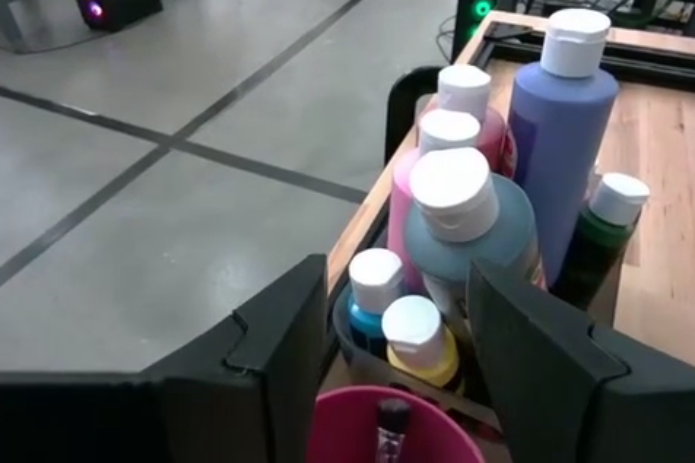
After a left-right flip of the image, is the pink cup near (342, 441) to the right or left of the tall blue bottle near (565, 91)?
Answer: right
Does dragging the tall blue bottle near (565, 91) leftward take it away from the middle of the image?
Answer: no
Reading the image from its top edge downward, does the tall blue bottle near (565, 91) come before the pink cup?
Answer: yes
